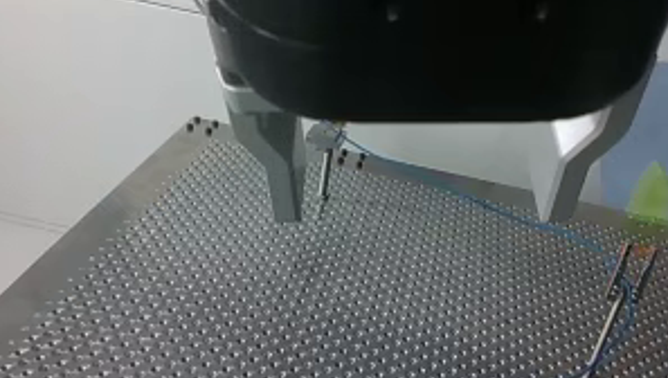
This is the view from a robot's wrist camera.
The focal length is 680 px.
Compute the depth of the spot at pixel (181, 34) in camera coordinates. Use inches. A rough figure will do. 61 in
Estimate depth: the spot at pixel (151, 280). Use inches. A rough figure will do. 29 in
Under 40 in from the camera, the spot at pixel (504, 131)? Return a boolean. False
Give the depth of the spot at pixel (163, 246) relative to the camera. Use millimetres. 798 mm
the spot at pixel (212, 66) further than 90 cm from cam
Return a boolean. True
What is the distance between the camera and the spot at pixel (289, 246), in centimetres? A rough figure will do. 83 cm
